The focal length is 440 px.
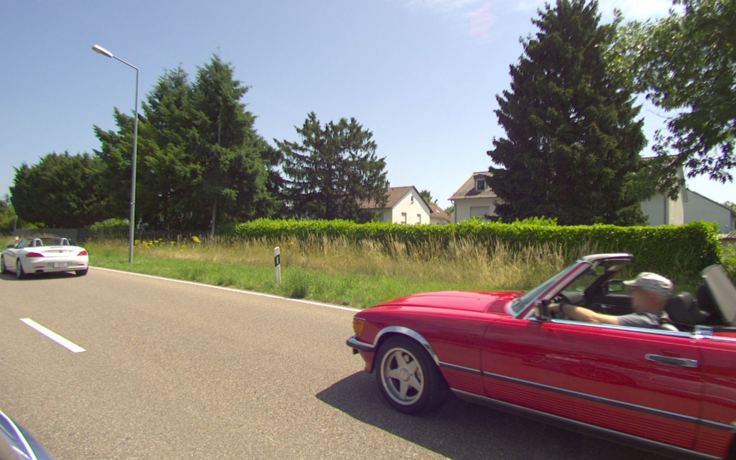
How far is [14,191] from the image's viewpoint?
58131 millimetres

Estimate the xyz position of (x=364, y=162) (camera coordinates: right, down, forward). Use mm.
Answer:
(-336, -6735, 45716)

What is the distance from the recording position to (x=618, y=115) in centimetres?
2297

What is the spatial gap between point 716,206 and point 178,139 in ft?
209

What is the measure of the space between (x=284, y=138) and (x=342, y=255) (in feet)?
121

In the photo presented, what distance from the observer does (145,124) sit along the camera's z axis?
3890 centimetres

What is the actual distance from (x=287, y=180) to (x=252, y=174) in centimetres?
1573

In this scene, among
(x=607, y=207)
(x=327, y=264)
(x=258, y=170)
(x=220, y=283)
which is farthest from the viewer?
(x=258, y=170)

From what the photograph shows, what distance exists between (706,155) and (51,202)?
60.3m

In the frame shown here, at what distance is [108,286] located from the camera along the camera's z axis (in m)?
11.4

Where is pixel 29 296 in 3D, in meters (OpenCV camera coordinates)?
(-7.44, 1.41, 9.93)

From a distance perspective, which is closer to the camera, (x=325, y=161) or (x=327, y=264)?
(x=327, y=264)

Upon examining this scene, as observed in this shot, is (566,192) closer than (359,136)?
Yes

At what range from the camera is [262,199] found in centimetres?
3400

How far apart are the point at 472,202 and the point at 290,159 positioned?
838 inches

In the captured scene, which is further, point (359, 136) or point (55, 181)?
point (55, 181)

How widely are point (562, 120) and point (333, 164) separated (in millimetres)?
29532

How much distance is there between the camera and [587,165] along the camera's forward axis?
21.5m

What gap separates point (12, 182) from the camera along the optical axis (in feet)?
202

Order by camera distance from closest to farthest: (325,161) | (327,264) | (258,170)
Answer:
(327,264) < (258,170) < (325,161)

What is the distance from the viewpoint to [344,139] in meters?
49.9

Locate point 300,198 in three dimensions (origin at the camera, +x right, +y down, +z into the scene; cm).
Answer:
(-713, -330, 4712)

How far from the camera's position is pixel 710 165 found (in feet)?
34.0
